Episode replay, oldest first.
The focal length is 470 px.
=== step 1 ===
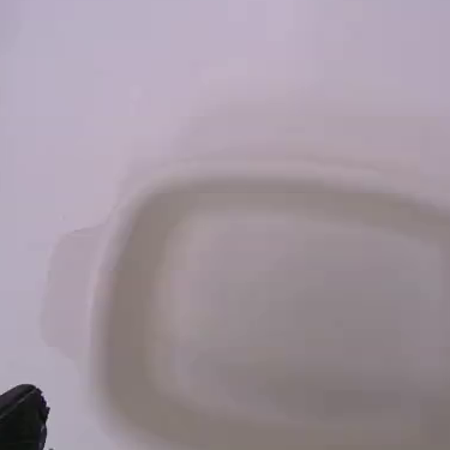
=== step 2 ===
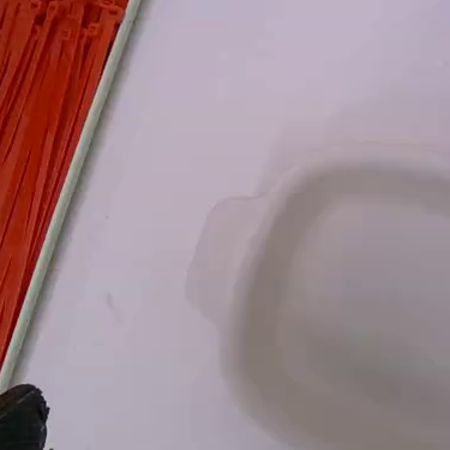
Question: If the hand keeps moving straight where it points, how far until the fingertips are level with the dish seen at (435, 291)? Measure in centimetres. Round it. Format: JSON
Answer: {"value_cm": 13}

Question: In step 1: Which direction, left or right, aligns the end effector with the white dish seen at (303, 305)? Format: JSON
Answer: {"value": "right"}

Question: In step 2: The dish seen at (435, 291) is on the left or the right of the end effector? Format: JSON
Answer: {"value": "right"}

